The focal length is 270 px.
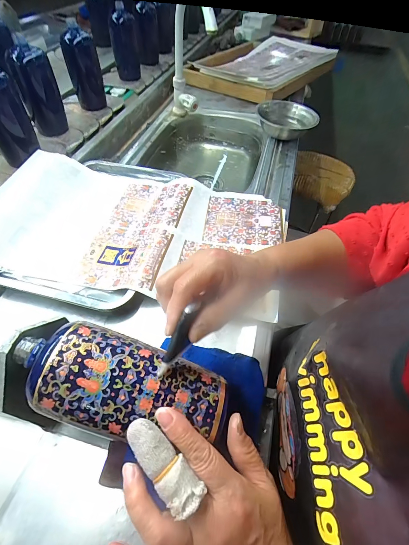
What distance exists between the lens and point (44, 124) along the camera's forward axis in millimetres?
690

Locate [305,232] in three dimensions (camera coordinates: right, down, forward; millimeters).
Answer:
(394, -156, 1078)

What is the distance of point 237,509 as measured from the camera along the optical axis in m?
0.191

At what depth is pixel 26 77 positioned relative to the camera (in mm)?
613

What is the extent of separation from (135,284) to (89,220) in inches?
7.99

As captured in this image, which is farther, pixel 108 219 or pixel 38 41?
pixel 38 41

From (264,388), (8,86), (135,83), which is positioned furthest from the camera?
(135,83)

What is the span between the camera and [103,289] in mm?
425

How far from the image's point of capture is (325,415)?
220 mm

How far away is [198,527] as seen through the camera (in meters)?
0.186

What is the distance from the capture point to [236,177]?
0.752m

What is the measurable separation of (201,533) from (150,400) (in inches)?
3.59

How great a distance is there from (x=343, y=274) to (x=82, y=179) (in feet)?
1.757

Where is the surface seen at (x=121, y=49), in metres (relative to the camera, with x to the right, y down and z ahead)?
(-0.278, -0.750, 0.923)

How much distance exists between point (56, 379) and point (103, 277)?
0.243m

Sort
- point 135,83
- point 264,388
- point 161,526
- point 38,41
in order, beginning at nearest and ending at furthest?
1. point 161,526
2. point 264,388
3. point 135,83
4. point 38,41

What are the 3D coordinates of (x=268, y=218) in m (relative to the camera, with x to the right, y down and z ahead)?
(0.123, -0.104, 0.524)

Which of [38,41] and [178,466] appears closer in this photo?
[178,466]

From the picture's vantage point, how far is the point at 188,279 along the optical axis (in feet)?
0.732

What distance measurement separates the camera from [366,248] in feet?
1.057

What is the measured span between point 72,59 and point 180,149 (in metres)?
0.352

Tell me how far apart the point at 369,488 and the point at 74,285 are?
1.365 ft

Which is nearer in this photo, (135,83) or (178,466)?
(178,466)
